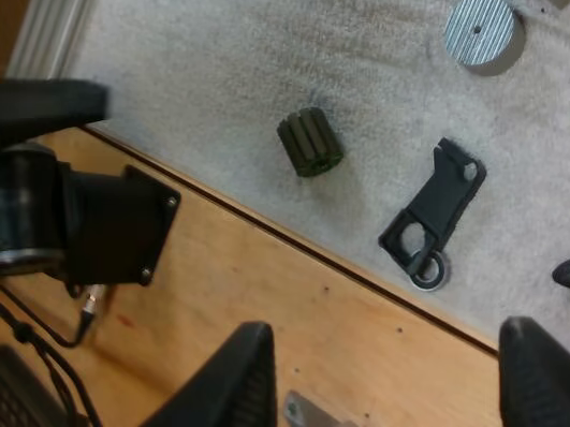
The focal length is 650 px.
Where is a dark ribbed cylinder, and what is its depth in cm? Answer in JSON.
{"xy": [311, 143], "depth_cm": 49.3}
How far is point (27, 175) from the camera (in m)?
0.502
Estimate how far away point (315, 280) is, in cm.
51.9
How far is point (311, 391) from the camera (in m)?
0.510
